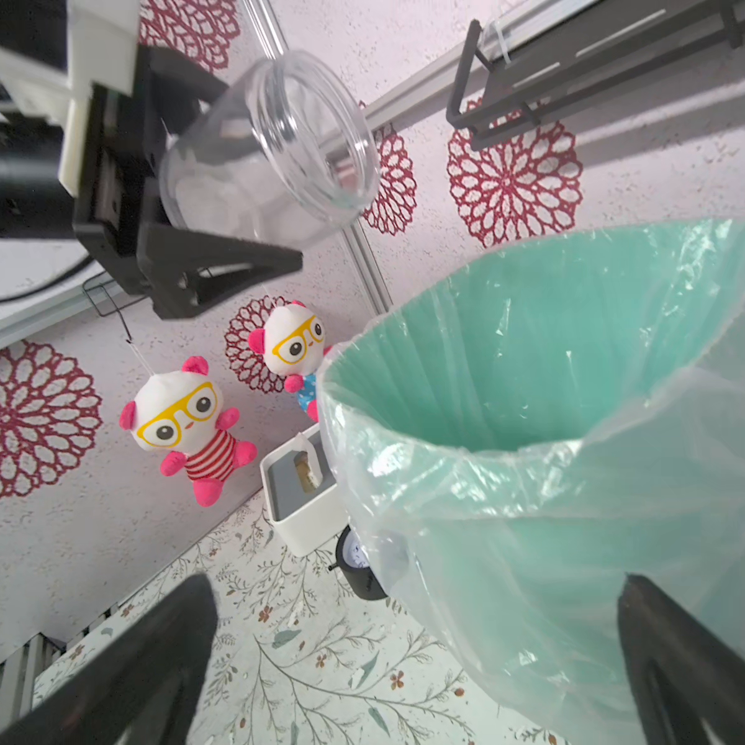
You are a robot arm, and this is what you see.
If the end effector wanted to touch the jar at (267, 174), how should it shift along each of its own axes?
The gripper should go 7.4 centimeters left, 7.5 centimeters up and 15.3 centimeters forward.
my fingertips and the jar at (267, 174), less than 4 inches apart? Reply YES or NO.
NO
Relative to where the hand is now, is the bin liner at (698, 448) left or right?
Right, as far as I can tell.
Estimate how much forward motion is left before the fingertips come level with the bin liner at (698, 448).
Roughly 3.9 centimeters ahead of the tips.
